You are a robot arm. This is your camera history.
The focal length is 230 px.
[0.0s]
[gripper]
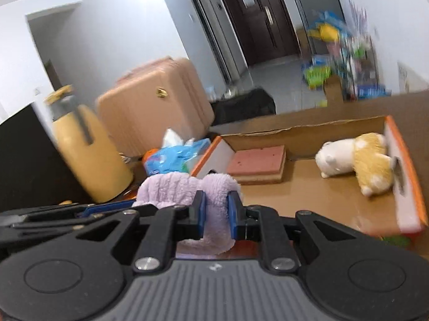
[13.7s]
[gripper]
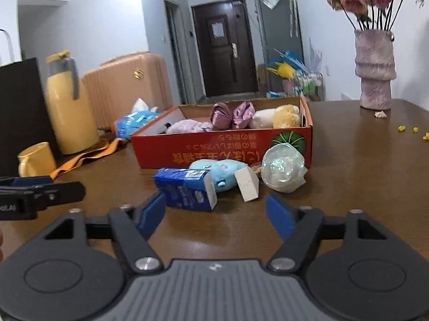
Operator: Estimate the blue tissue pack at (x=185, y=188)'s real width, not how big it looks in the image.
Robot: Close to 79 millimetres.
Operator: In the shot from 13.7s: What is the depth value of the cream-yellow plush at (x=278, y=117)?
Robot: Looks like 465 millimetres.
